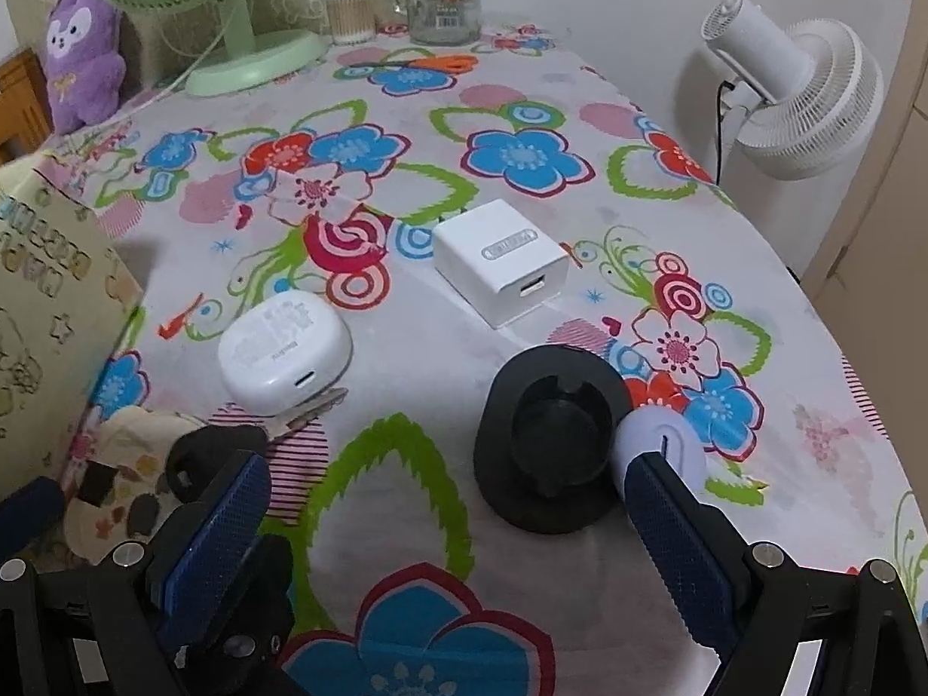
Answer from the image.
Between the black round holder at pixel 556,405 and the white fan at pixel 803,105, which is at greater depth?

The white fan sits farther back.

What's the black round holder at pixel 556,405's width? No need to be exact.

Somewhere near 45 mm.

